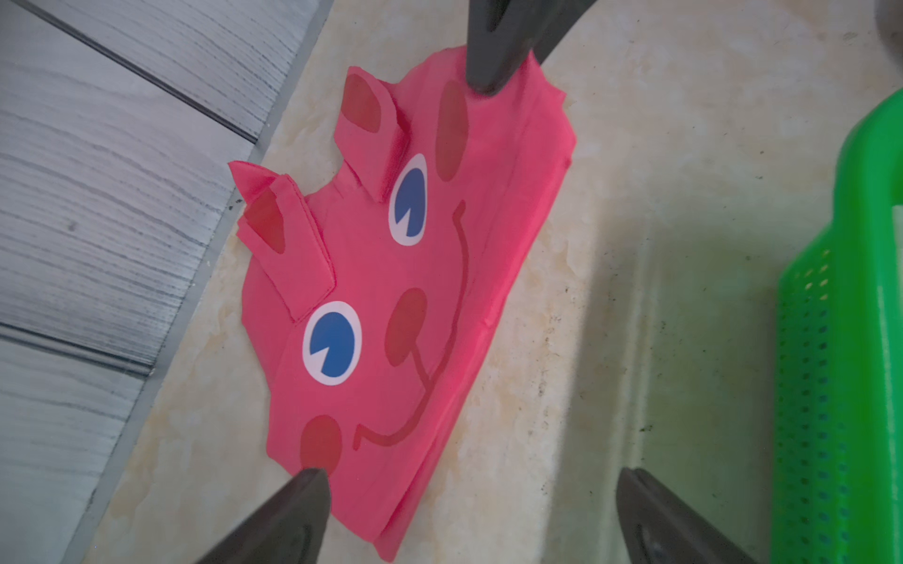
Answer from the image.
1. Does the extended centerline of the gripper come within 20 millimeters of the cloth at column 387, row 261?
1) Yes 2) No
2
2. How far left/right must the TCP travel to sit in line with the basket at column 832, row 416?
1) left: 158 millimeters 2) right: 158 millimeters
2
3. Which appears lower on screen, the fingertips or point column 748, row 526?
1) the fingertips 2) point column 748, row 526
2
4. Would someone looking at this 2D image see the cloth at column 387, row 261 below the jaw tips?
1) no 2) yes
1
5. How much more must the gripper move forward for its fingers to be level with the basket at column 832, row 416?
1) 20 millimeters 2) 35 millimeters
2
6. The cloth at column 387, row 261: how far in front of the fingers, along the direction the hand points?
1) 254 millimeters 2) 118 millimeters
2
